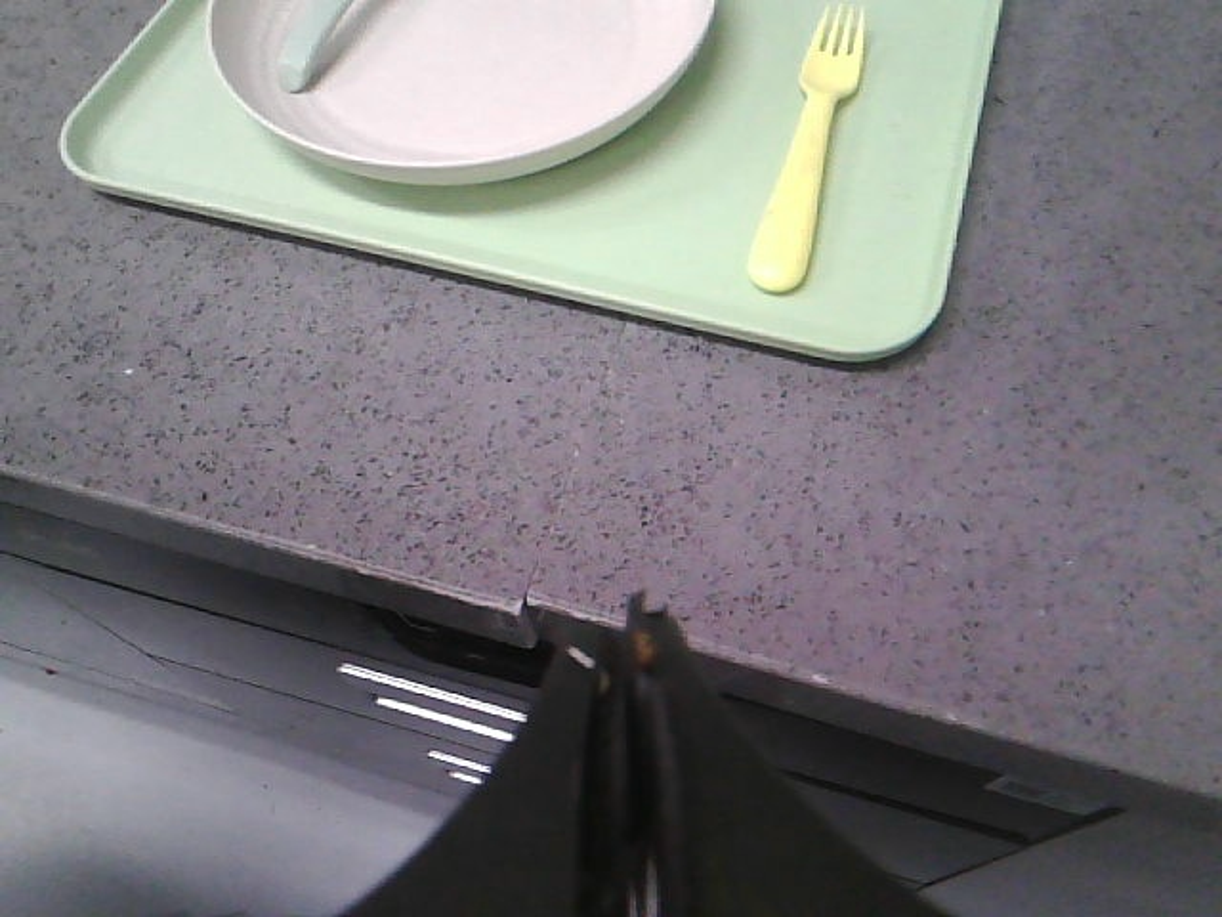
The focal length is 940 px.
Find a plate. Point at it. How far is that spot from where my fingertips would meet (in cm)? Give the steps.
Where the fingertips would meet: at (629, 694), depth ≈ 11.7 cm
Plate: at (434, 90), depth ≈ 42.3 cm
Ahead = object depth − fingertip depth = 42.3 − 11.7 = 30.6 cm
Right of the fingertips ≈ -7.9 cm
Down from the fingertips ≈ -18.6 cm
Distance = √(ahead² + right² + down²) = √(30.6² + (-7.9)² + (-18.6)²) = 36.7 cm
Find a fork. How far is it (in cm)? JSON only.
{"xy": [778, 262], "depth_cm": 36.0}
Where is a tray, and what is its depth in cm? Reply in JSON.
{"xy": [638, 228], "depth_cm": 38.1}
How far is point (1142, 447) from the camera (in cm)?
32.1
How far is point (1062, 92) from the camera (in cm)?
40.9
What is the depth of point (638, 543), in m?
0.314
